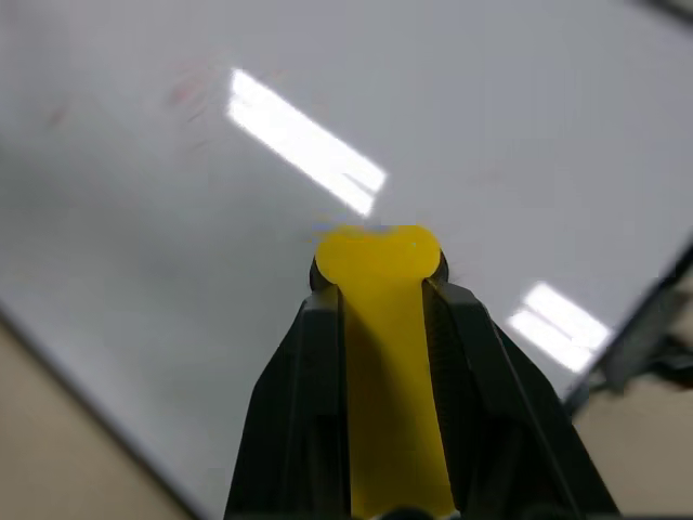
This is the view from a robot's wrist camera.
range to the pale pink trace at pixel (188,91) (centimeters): 15.9
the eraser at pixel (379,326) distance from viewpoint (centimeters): 10.0
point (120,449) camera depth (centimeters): 14.4
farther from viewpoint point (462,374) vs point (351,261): point (351,261)
